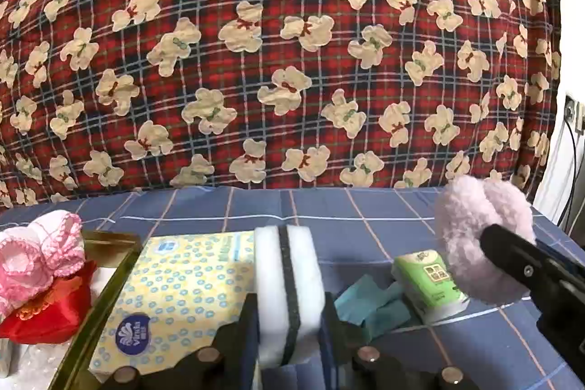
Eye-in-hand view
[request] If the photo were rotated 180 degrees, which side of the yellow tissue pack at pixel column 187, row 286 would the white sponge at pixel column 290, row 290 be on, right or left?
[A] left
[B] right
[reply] [A]
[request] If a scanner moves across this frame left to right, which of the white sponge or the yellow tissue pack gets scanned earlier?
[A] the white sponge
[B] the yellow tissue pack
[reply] [B]
